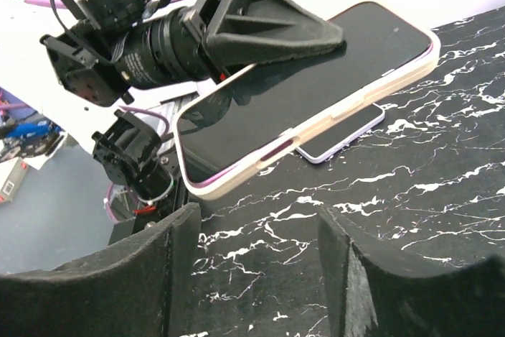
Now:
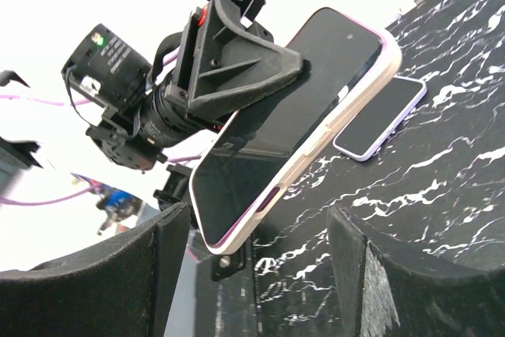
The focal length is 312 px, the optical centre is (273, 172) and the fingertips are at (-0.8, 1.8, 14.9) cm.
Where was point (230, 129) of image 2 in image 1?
[241, 79]
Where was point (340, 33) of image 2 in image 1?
[385, 25]
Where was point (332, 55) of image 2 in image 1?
[373, 40]
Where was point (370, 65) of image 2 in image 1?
[415, 56]
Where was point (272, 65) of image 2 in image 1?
[309, 31]
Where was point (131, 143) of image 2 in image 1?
[100, 70]
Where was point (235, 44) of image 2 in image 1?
[267, 4]
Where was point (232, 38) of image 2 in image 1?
out of view
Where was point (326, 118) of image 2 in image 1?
[361, 89]
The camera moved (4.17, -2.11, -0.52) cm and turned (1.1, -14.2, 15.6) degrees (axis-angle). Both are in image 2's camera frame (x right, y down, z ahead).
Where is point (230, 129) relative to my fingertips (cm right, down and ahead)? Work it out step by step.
In image 1: (241, 79)
Lens distortion: small
With the camera's turn undone = (241, 79) rotated by (-1.1, 14.2, -15.6) degrees = (295, 87)
Disparity in x = 295 - 230 = 65 px
Pixels from centre = 295 - 273 = 22 px
Depth = (focal length * move right - pixels from centre * move ahead) / disparity = (312 * 4.17 - 22 * (-0.52)) / 65 = (1301.04 - (-11.44)) / 65 = 1312.48 / 65 = 20.2 cm
Right of the camera = (x - centre x) * depth / focal length = (230 - 273) * 20.2 / 312 = -2.8 cm
Down from the camera = (y - centre y) * depth / focal length = (129 - 172) * 20.2 / 312 = -2.8 cm
From the fingertips = (right, down, depth) - fingertips = (-2.8, -2.8, 20.2) - (-0.8, 1.8, 14.9) = (-2.0, -4.6, 5.3) cm
Would the fingertips close on that exact spot? no
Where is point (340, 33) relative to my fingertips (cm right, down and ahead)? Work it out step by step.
In image 1: (385, 25)
Lens distortion: small
With the camera's turn undone = (385, 25) rotated by (-1.1, 14.2, -15.6) degrees = (430, -22)
Disparity in x = 430 - 340 = 90 px
Pixels from centre = 430 - 273 = 157 px
Depth = (focal length * move right - pixels from centre * move ahead) / disparity = (312 * 4.17 - 157 * (-0.52)) / 90 = (1301.04 - (-81.64)) / 90 = 1382.68 / 90 = 15.4 cm
Right of the camera = (x - centre x) * depth / focal length = (340 - 273) * 15.4 / 312 = 3.3 cm
Down from the camera = (y - centre y) * depth / focal length = (33 - 172) * 15.4 / 312 = -6.9 cm
From the fingertips = (right, down, depth) - fingertips = (3.3, -6.9, 15.4) - (-0.8, 1.8, 14.9) = (4.1, -8.7, 0.5) cm
Would the fingertips close on that exact spot? no
